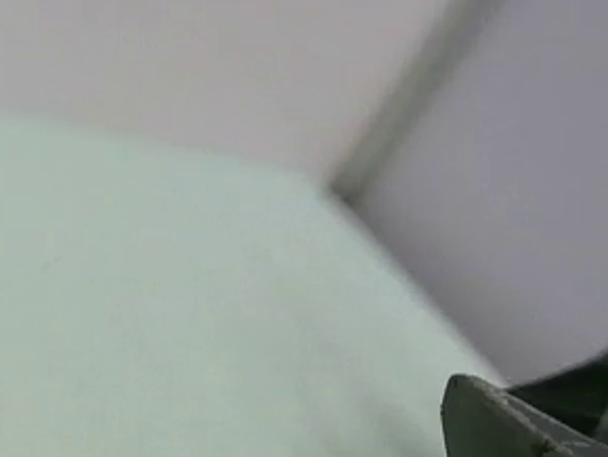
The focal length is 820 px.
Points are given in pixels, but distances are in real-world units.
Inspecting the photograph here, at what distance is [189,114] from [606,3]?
448mm

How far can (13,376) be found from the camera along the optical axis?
42.6 cm

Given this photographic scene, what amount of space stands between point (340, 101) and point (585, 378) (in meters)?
0.572

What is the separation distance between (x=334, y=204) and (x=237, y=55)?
19.8 centimetres

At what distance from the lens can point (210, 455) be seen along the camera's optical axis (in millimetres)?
464

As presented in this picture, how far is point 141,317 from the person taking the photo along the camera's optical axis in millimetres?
537

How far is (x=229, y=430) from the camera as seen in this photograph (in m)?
0.492

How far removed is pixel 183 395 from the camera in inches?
19.49

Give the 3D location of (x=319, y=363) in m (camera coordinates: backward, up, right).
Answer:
(-0.616, -0.102, 0.010)

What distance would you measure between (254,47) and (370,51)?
163 millimetres

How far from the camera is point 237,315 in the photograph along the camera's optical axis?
0.609 metres

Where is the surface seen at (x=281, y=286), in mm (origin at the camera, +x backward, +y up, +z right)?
(-686, -48, -20)

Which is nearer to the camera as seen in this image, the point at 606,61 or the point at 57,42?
the point at 57,42

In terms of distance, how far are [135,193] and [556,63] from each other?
1.662ft

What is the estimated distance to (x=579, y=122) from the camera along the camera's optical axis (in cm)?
90.8

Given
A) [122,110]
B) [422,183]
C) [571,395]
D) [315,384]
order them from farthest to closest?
[422,183], [122,110], [315,384], [571,395]

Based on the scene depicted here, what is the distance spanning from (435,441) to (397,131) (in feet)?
1.699

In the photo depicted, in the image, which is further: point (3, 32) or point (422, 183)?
point (422, 183)

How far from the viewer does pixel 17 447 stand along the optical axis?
388 mm

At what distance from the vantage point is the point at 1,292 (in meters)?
0.476

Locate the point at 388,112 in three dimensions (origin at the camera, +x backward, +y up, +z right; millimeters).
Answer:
(-1040, 143, 101)

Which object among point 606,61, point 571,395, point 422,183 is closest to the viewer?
point 571,395

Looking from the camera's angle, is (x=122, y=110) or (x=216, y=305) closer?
(x=216, y=305)
